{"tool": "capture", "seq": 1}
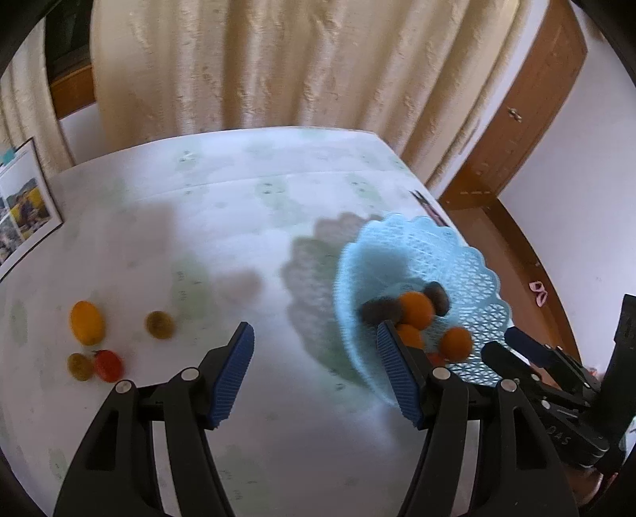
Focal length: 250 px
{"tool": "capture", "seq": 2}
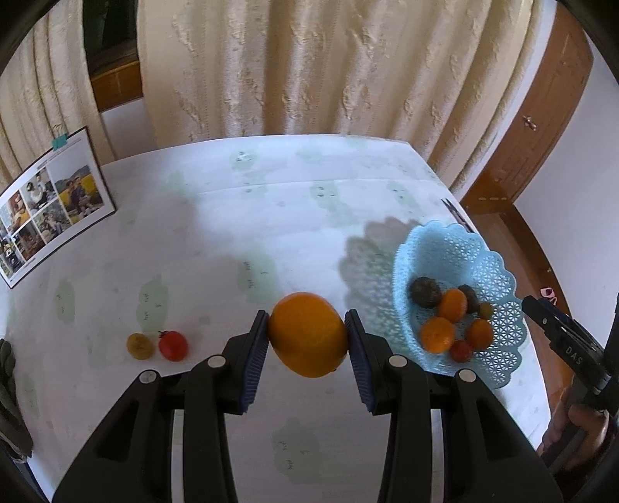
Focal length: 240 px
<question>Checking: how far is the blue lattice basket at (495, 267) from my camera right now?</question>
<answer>25.5 cm.</answer>
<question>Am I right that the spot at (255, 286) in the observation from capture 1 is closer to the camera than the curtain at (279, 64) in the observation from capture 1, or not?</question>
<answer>Yes.</answer>
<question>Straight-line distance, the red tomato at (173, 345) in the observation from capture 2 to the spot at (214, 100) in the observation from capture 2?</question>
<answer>52.0 cm.</answer>
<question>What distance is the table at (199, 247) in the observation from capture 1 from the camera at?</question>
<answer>23.8 cm.</answer>
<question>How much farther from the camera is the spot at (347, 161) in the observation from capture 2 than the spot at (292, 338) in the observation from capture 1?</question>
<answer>18.2 cm.</answer>
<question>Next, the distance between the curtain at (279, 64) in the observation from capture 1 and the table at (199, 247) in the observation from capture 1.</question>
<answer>52.5 cm.</answer>
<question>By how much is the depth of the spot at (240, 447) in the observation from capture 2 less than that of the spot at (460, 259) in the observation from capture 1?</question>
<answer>10.7 cm.</answer>
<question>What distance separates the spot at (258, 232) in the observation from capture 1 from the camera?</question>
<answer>26.4 cm.</answer>
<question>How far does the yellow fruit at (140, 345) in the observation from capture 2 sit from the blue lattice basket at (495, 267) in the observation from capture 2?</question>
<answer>43.4 cm.</answer>
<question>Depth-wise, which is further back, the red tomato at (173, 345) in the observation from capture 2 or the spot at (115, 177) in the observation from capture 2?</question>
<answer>The spot at (115, 177) in the observation from capture 2.</answer>
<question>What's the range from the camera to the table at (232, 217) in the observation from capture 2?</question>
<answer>29.1 cm.</answer>
